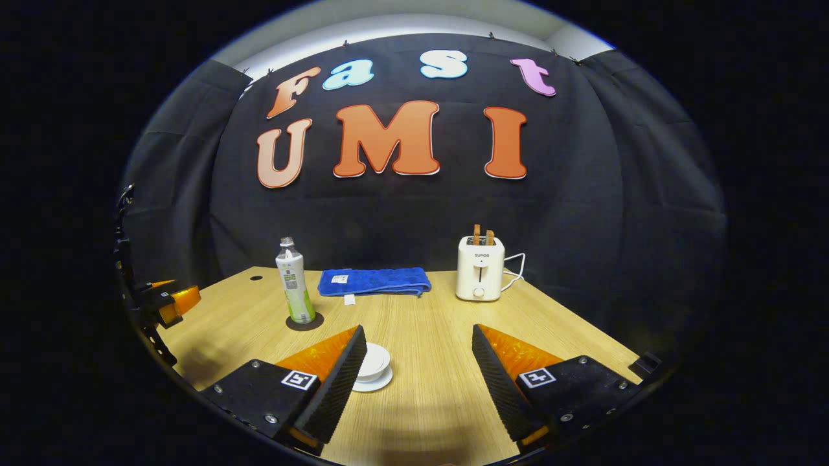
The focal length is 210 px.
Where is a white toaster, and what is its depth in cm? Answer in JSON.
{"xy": [479, 287], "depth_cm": 53.7}
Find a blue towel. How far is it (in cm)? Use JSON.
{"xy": [390, 280], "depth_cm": 65.5}
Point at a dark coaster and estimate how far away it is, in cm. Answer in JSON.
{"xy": [318, 321], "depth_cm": 41.5}
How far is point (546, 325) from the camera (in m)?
0.38
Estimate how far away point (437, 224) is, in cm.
75.5
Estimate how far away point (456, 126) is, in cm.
64.5
